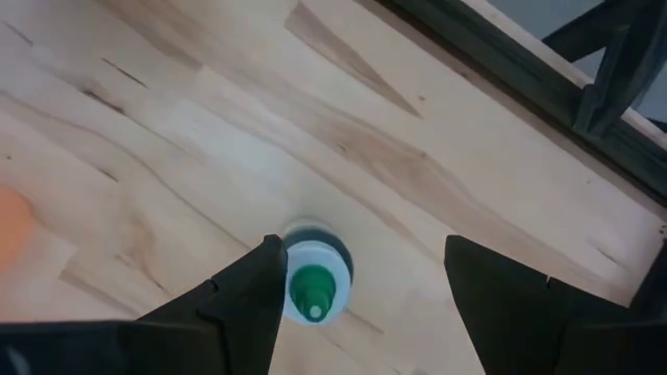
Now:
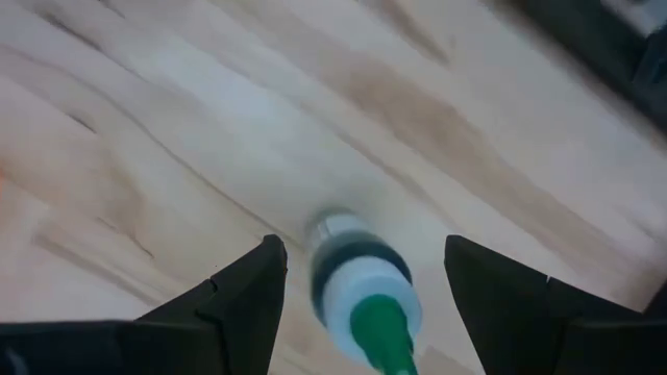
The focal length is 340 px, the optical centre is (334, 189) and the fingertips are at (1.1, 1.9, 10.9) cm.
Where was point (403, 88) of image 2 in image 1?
[381, 138]
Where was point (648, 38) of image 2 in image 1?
[584, 87]
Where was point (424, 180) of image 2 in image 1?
[400, 214]
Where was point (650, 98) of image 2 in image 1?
[591, 138]
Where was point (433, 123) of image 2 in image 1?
[408, 166]
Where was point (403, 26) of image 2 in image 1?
[380, 88]
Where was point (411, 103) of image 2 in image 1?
[388, 150]
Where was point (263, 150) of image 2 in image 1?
[258, 192]
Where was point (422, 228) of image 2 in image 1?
[399, 256]
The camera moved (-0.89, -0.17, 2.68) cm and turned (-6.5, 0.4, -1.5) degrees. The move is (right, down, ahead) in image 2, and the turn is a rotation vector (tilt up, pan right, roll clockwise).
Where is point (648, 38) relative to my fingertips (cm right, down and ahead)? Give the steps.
In image 1: (584, 87)
Lens distortion: small
Corrected for the turn = (584, 87) rotated by (6.5, -0.4, 1.5) degrees = (594, 51)
Disparity in x = 594 − 648 = -54 px
Pixels from centre = 594 − 334 = 260 px
Depth = (focal length × move right − pixels from centre × move ahead) ÷ disparity = (340 × (-0.89) − 260 × 2.68) ÷ (-54) = (-302.6 − 696.8) ÷ (-54) = -999.4 ÷ (-54) = 18.5 cm
Right of the camera ≈ 17.3 cm
Down from the camera ≈ -8.4 cm
From the fingertips = (right, down, depth) − fingertips = (17.3, -8.4, 18.5) − (1.1, 1.9, 10.9) = (16.2, -10.3, 7.6) cm
Between the fingers? no
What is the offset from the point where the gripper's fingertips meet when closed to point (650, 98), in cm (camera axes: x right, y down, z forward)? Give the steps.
In image 1: (591, 138)
Lens distortion: small
Corrected for the turn = (591, 138) rotated by (6.5, -0.4, 1.5) degrees = (595, 105)
Disparity in x = 595 − 650 = -55 px
Pixels from centre = 595 − 334 = 261 px
Depth = (focal length × move right − pixels from centre × move ahead) ÷ disparity = (340 × (-0.89) − 261 × 2.68) ÷ (-55) = (-302.6 − 699.48) ÷ (-55) = -1002.08 ÷ (-55) = 18.2 cm
Right of the camera ≈ 17.1 cm
Down from the camera ≈ -5.0 cm
From the fingertips = (right, down, depth) − fingertips = (17.1, -5.0, 18.2) − (1.1, 1.9, 10.9) = (16.0, -6.9, 7.3) cm
Between the fingers? no
